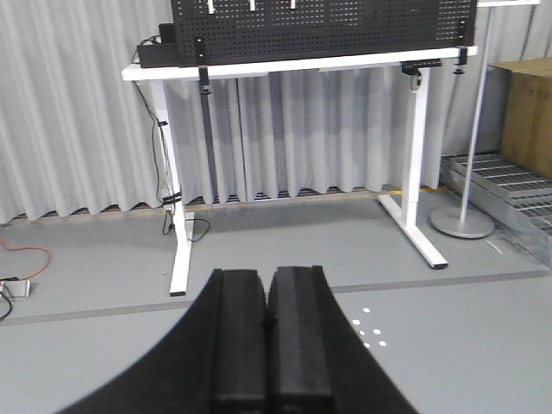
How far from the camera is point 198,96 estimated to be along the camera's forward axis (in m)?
2.055

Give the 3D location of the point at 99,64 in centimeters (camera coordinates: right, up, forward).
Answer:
(-78.1, 58.4, 200.6)

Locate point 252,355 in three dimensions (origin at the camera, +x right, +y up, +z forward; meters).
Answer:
(-0.003, -0.035, 0.088)

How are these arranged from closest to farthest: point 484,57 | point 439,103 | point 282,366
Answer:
point 282,366, point 484,57, point 439,103

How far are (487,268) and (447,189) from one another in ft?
2.533

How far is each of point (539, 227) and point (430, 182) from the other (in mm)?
690

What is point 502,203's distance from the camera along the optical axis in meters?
1.907

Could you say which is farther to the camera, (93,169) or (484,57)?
(93,169)

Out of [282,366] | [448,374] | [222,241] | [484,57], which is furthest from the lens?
[222,241]

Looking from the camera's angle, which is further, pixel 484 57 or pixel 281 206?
pixel 281 206

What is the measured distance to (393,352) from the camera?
1.313 m

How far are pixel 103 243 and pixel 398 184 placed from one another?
5.179 feet

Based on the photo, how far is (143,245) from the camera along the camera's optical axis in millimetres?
1967

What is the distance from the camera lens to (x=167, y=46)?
137.3cm

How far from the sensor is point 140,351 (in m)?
1.345

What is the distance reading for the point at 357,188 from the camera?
2.386 metres

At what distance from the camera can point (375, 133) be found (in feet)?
7.314

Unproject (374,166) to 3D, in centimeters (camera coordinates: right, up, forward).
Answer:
(58.8, 12.2, 229.9)

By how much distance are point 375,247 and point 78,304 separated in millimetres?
1227

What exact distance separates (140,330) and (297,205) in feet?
3.600

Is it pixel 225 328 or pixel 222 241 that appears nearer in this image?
pixel 225 328

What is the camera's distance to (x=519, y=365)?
1236 millimetres

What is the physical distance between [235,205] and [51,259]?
912 mm
